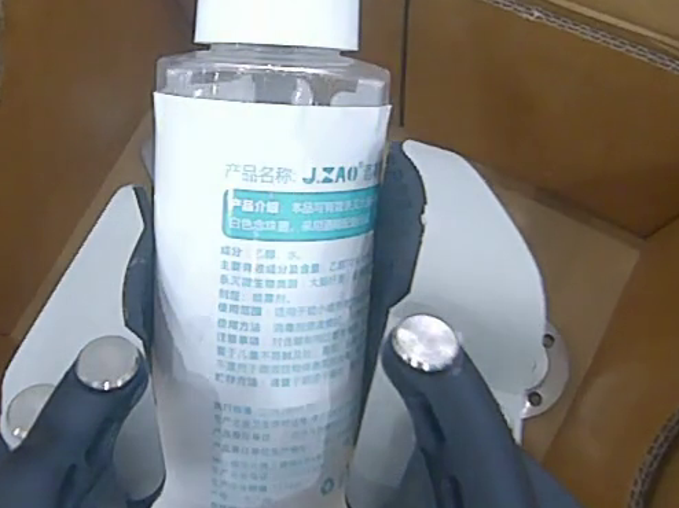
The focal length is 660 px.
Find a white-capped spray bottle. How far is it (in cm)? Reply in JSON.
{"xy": [270, 124], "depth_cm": 10.3}
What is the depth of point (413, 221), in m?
0.11
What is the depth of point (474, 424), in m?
0.08
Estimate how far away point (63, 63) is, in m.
0.32
